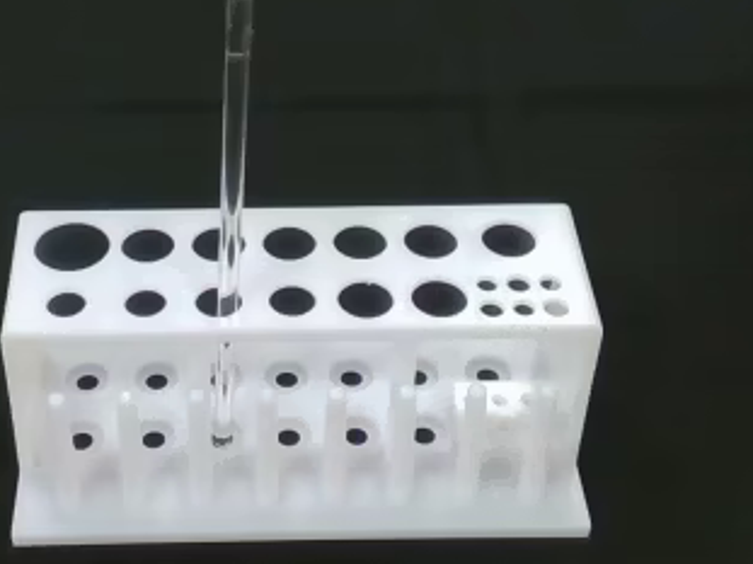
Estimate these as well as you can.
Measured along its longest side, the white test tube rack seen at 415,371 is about 22.7 centimeters.
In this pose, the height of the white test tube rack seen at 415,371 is 9.0 centimeters.
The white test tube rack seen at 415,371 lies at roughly 57.6 centimeters from the camera.
